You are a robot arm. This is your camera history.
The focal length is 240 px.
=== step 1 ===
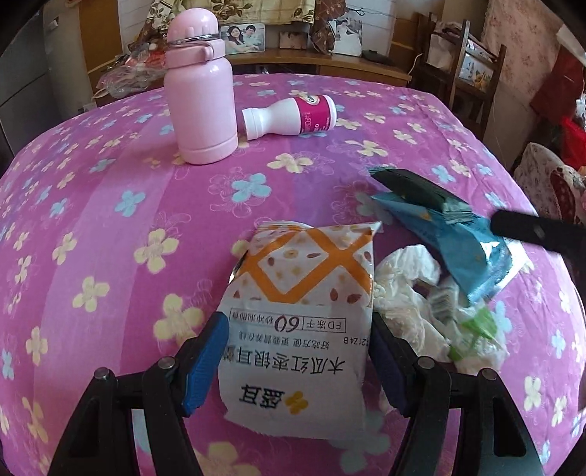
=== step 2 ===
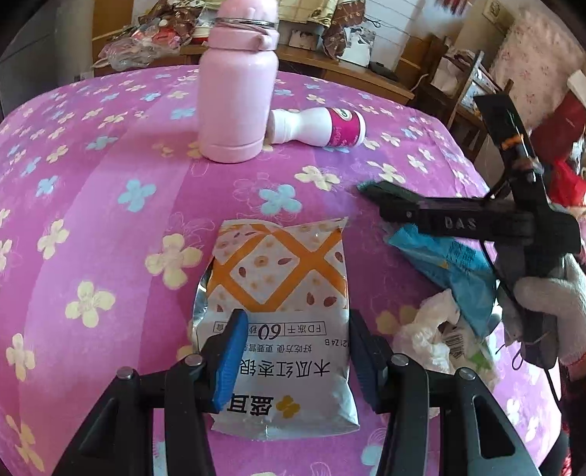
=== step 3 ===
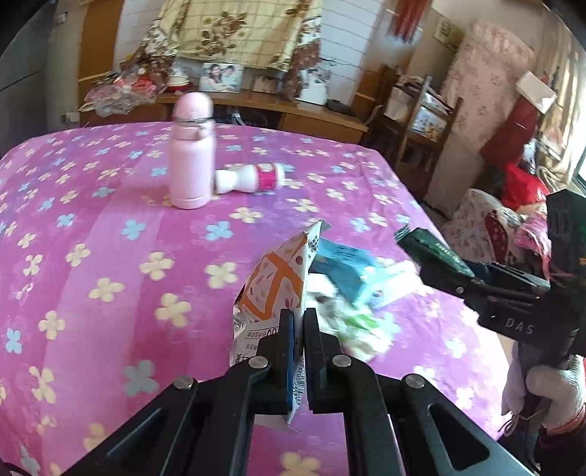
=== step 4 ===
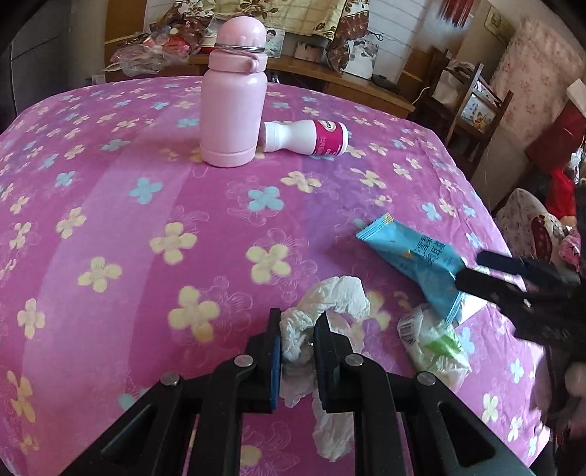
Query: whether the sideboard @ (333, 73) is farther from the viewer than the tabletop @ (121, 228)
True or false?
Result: True.
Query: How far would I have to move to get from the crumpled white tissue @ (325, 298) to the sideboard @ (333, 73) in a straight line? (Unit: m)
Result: Roughly 1.402 meters in a straight line.
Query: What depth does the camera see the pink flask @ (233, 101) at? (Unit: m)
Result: Maybe 0.195 meters.
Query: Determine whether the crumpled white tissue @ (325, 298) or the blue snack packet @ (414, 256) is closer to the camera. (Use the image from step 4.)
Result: It looks like the crumpled white tissue is nearer.
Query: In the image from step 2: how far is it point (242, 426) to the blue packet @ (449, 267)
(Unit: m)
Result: Straight line: 0.183 meters.
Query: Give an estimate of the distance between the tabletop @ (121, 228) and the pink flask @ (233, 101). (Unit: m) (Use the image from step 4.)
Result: About 0.156 meters apart.
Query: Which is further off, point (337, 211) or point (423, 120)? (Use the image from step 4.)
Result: Point (423, 120), I'd say.
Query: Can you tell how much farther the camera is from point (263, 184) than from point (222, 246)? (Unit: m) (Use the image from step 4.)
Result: by 0.059 meters
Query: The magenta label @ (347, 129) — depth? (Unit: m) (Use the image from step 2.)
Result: 0.242 meters or so.
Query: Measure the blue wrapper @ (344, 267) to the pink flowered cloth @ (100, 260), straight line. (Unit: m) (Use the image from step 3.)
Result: About 0.305 meters, straight-line.
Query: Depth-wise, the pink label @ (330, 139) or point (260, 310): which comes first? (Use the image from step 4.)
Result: Should be point (260, 310).
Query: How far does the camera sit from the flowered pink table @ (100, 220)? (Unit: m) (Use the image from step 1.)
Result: Roughly 0.183 meters.
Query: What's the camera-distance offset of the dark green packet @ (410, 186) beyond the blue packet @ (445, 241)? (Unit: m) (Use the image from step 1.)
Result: Roughly 0.026 meters farther from the camera.
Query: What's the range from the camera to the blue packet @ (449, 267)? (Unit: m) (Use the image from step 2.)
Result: Maybe 0.163 meters.
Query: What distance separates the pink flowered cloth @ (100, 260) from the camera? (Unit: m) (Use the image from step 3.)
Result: Approximately 0.228 meters.
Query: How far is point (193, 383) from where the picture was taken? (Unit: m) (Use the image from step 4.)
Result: Looks like 0.065 meters.
